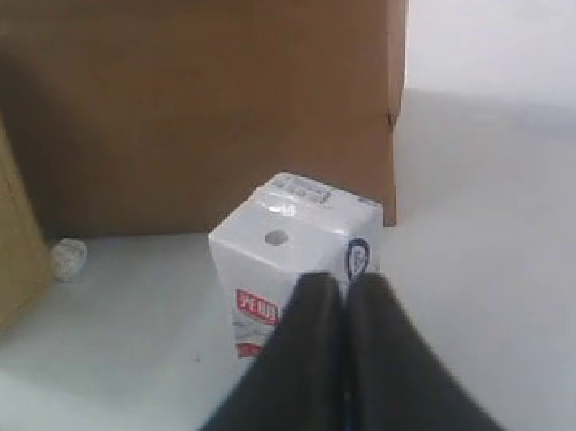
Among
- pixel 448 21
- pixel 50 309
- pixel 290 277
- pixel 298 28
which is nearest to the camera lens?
pixel 290 277

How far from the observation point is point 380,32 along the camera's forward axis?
33.4 centimetres

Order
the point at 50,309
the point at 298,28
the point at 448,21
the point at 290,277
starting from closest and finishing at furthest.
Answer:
1. the point at 290,277
2. the point at 298,28
3. the point at 50,309
4. the point at 448,21

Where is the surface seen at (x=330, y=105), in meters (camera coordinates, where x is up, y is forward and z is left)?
(0.051, 0.364, -0.020)

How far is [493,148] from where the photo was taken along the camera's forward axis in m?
0.46

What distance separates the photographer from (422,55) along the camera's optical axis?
548 mm

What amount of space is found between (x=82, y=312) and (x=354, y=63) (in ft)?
0.58

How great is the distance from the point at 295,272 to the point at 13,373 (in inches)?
6.74

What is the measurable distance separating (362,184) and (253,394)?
0.32 m

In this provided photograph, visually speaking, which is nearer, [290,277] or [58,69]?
[290,277]

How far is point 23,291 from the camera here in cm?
39.2

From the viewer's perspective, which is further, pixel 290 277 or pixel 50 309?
pixel 50 309

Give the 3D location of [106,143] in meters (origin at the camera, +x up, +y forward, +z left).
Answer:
(0.035, 0.388, 0.087)

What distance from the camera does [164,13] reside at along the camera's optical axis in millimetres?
332

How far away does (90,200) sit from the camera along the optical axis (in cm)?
41.7

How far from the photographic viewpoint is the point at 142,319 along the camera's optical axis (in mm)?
388

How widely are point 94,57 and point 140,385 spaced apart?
14.4cm

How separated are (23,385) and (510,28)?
40.2 cm

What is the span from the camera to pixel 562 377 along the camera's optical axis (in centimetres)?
33.2

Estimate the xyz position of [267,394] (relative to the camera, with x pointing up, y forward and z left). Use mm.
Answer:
(-18, 84, 2)

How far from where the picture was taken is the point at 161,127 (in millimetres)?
379

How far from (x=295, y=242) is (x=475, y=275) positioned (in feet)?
0.46

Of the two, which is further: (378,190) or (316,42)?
(378,190)
